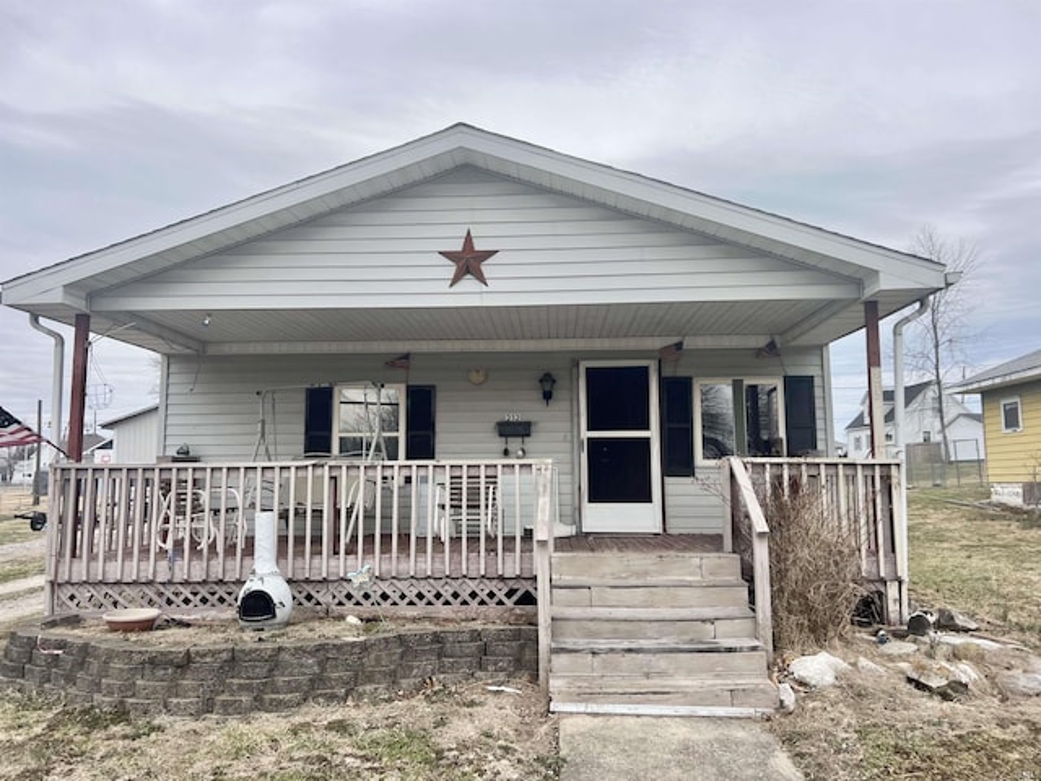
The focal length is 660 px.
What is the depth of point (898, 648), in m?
4.46
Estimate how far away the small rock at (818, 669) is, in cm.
401.2
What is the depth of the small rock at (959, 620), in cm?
499.2
